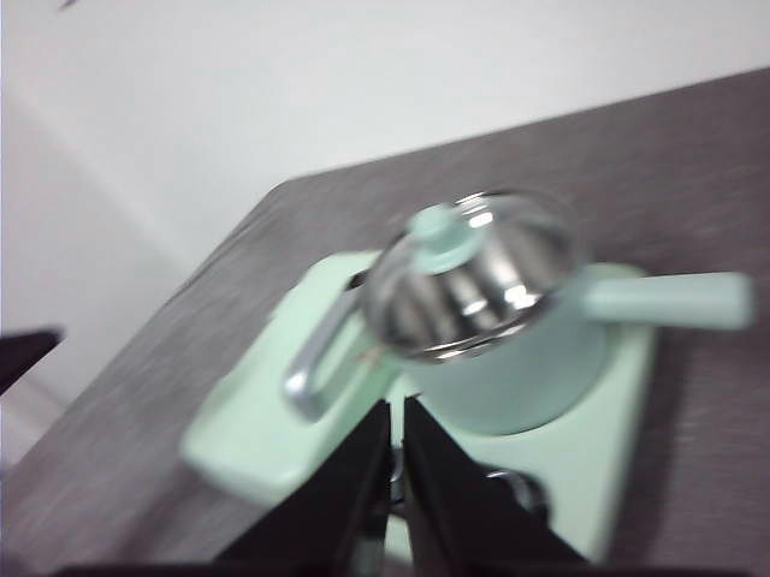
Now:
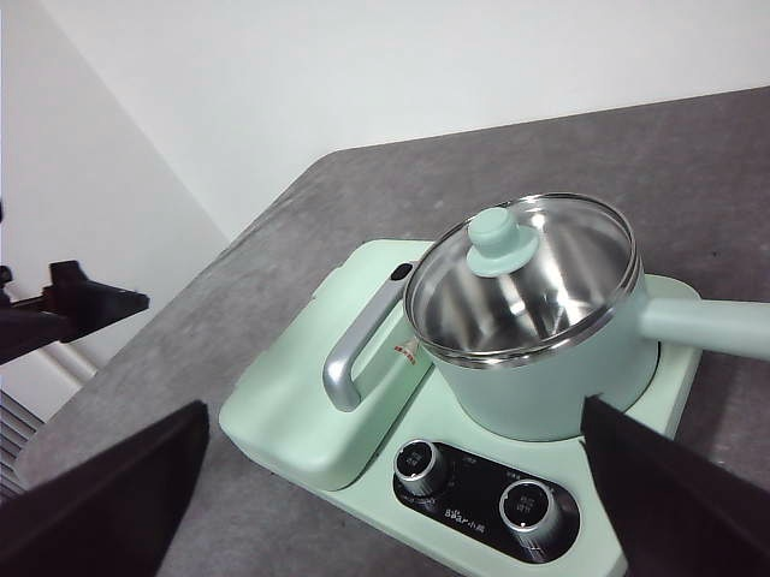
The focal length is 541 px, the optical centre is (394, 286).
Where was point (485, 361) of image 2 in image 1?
[443, 355]
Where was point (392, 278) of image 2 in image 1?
[348, 288]
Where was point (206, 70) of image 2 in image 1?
[154, 106]
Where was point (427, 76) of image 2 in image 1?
[374, 97]
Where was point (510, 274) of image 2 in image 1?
[459, 270]
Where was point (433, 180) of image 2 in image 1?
[388, 197]
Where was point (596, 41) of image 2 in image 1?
[530, 53]
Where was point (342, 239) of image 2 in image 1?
[301, 262]
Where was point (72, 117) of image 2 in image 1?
[19, 163]
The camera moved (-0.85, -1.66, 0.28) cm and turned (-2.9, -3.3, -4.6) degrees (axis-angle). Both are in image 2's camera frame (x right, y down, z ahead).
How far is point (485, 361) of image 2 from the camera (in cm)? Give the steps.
In image 1: (443, 355)
Lens distortion: small
Without the rotation = (443, 355) rotated by (2.9, 3.3, 4.6) degrees = (470, 333)
Parallax in y = 333 - 361 = -28 px
Pixels from centre = 333 - 286 = 47 px
Depth = (focal length × move down - pixels from centre × move ahead) / parallax = (541 × (-1.66) - 47 × 0.28) / (-28) = (-898.06 - 13.16) / (-28) = -911.22 / (-28) = 32.5 cm
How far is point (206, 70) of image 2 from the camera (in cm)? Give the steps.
In image 1: (154, 106)
Lens distortion: small
Without the rotation = (154, 106) rotated by (2.9, 3.3, 4.6) degrees = (202, 62)
Parallax in y = 62 - 70 = -8 px, too small to triangulate
Depth ≈ 117.3 cm
